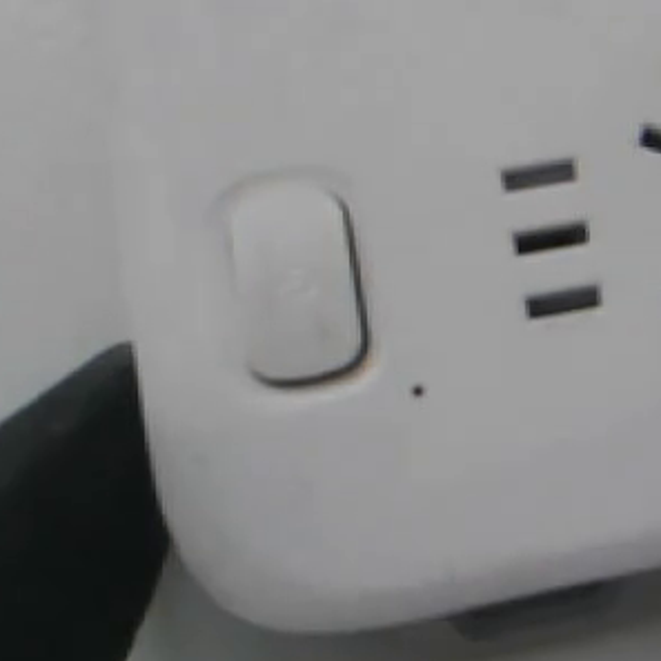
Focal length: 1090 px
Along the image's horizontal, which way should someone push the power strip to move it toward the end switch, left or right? left
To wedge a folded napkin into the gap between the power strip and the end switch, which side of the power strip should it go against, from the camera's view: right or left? left
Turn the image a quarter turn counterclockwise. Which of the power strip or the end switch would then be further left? the power strip
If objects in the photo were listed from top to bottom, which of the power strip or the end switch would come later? the end switch
